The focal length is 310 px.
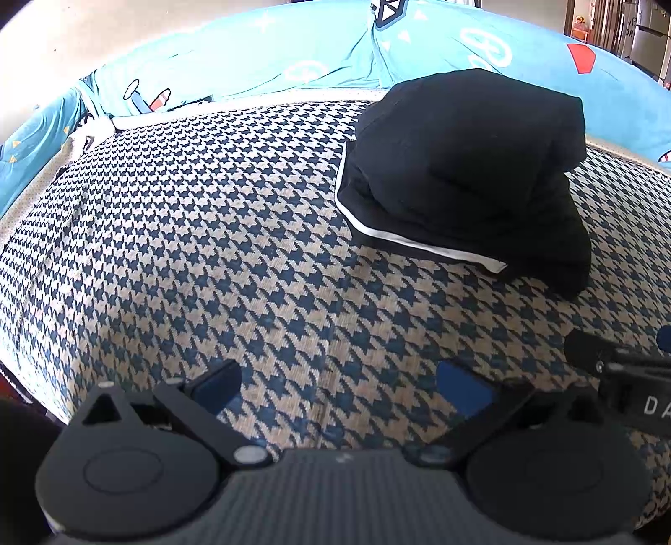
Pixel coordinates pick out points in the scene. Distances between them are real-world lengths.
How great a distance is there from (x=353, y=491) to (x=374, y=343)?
0.536 feet

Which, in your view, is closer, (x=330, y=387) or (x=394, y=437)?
(x=394, y=437)

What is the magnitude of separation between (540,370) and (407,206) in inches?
6.23

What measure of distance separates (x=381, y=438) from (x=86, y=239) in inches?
16.52

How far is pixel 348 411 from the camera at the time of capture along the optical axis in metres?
0.19

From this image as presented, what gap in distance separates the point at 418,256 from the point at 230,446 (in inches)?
8.65

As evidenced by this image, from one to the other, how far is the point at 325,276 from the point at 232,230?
0.12 m

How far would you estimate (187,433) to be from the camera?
0.07 meters

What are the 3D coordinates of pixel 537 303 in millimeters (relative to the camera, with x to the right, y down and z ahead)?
(159, 11, 220)

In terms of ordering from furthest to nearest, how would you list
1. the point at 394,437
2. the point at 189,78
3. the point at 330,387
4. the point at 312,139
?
the point at 189,78, the point at 312,139, the point at 330,387, the point at 394,437

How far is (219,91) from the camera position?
1.552ft

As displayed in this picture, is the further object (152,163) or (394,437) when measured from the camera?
(152,163)

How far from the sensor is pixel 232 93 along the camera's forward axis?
473 mm

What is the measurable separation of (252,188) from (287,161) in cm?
5.7

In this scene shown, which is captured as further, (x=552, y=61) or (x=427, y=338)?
(x=552, y=61)

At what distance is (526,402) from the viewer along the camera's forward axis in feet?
0.26

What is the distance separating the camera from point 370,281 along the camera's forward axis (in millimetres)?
243

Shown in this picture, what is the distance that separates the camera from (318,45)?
395mm

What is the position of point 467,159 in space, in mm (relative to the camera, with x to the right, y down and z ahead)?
(79, -83, 175)

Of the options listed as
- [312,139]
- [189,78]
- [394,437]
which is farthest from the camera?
[189,78]

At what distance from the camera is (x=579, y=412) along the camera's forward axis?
0.07 meters

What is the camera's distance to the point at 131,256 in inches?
11.17

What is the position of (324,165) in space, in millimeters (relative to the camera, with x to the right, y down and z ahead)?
(-20, -139, 333)
